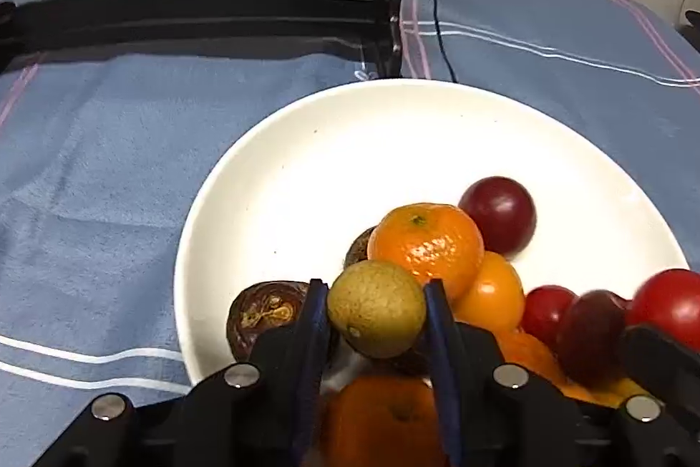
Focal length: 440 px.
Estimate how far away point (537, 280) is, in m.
0.215
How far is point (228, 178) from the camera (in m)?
0.195
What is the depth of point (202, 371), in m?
0.134
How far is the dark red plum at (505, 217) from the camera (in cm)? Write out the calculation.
Actual size ≈ 3.9 cm
Edges: (481, 179), (524, 247)
Size in the image = √((524 − 481)² + (247 − 179)²) = 80 px
Distance = focal length × actual size ÷ size in the image = 440 × 3.9 ÷ 80 = 21.4 cm
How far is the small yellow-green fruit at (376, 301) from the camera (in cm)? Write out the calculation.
Actual size ≈ 2.6 cm
Edges: (376, 261), (376, 359)
Size in the image = 359 − 261 = 98 px
Distance = focal length × actual size ÷ size in the image = 440 × 2.6 ÷ 98 = 11.7 cm
